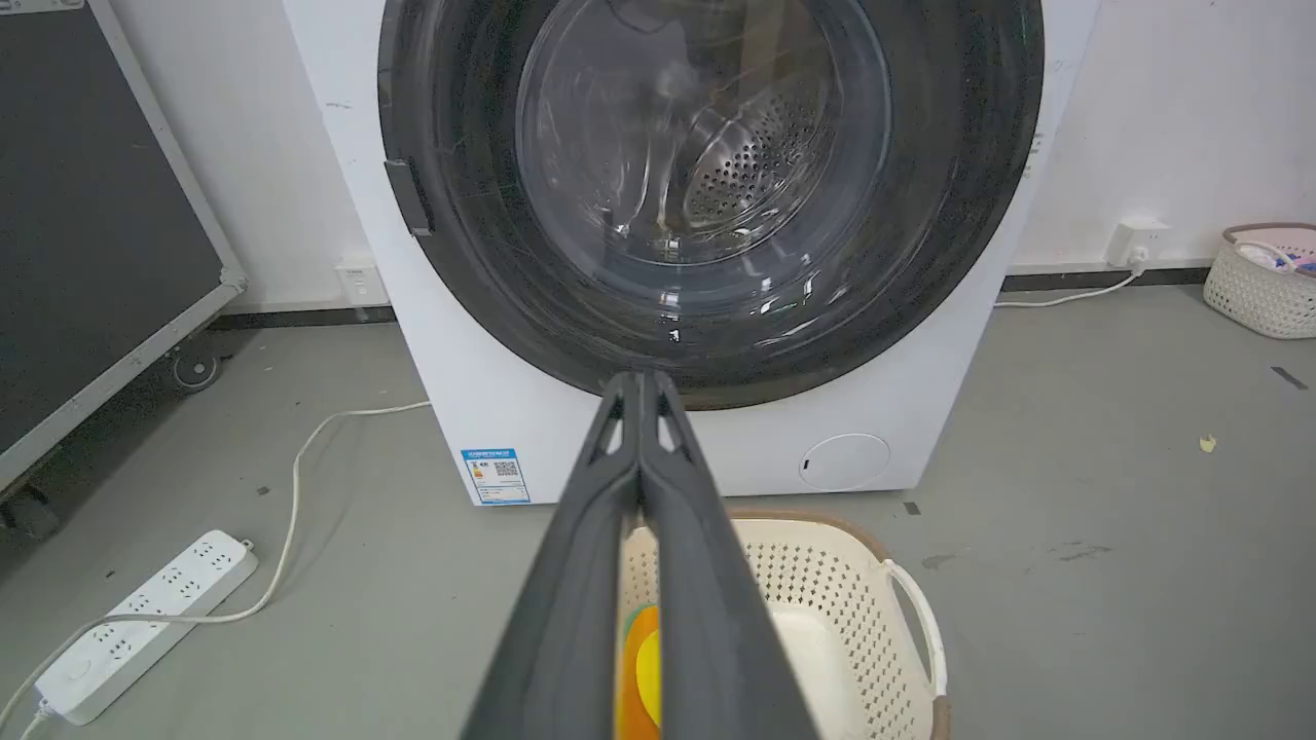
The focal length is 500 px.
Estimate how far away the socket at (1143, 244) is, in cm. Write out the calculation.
Physical size ~ 10.5 cm
Endpoints: (1112, 237), (1161, 249)
Size in the image = sqrt((1161 - 1112)**2 + (249 - 237)**2) = 50 px
Depth = focal length * physical size / size in the image = 500 * 10.5 / 50 = 105.0 cm
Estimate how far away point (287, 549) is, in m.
0.694
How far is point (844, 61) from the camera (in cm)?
39.3
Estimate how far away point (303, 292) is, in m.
1.139
